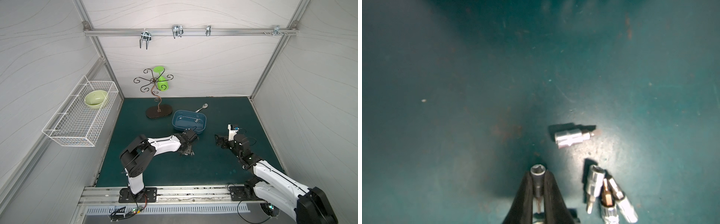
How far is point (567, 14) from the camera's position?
8.5 cm

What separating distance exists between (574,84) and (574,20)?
0.041 m

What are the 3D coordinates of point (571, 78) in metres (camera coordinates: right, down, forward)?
(0.022, -0.021, 0.089)

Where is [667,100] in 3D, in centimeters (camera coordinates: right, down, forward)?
(9.3, -0.6, 9.0)

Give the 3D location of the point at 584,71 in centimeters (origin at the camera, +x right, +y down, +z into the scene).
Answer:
(3.1, -2.5, 8.8)

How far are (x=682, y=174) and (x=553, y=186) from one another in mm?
103

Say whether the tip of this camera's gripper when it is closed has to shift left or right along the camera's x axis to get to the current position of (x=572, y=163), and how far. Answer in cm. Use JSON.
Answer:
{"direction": "right", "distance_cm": 2.6}

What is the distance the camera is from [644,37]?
0.086 metres

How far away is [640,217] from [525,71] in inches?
5.53

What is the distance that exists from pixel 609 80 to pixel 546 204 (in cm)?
8.4

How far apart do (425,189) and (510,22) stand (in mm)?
135

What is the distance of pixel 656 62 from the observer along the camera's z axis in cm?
8.7

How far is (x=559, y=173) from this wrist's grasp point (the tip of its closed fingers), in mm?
16

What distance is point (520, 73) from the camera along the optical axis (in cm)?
8.9

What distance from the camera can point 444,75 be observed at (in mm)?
89

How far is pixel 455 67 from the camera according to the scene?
0.290ft

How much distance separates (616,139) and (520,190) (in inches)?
2.98

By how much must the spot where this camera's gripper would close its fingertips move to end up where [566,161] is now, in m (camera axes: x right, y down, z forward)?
(0.020, -0.013, 0.000)

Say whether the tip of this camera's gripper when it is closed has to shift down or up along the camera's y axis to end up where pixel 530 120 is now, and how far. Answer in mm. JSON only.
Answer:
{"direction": "up", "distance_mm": 43}

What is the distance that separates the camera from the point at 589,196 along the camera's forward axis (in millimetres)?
95

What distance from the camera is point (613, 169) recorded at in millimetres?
97

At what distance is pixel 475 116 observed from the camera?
0.303 ft
